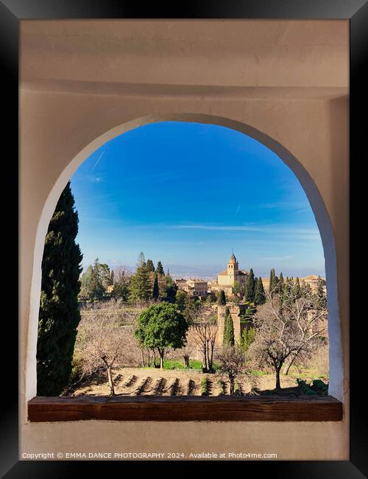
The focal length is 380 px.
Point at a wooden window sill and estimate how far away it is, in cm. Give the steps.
Pixel: (185, 409)
Edges: (28, 409), (341, 409)
Size in the image = 341 - 28 = 313 px
Physical size ≈ 120.0 cm
Depth = focal length × physical size / size in the image = 380 × 120.0 / 313 = 145.7 cm
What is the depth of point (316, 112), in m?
1.495
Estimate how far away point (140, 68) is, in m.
1.459
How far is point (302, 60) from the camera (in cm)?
145.3
